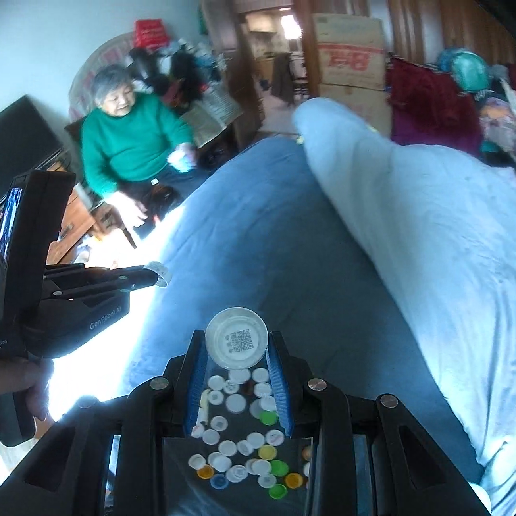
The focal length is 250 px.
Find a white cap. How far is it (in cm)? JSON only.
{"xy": [237, 335], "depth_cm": 13.1}
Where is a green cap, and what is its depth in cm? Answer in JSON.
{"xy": [278, 468], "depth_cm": 31.3}
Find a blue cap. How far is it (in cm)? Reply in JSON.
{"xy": [219, 480], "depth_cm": 31.2}
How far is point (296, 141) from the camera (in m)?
1.02
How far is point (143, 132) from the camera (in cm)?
96.3
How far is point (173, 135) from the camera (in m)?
1.03
